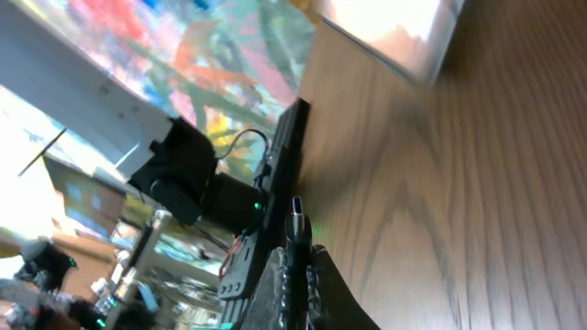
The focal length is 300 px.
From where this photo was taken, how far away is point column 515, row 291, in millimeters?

Point column 515, row 291 sits about 133 millimeters away.

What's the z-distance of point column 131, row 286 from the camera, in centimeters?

124.7 centimeters.

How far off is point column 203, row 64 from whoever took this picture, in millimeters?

The camera is 963 millimeters from point column 203, row 64.

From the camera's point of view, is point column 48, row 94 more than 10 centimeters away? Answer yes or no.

yes

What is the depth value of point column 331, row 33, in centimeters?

It's about 56.7 centimeters away.

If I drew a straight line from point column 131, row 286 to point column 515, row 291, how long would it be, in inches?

About 56.4 inches apart.

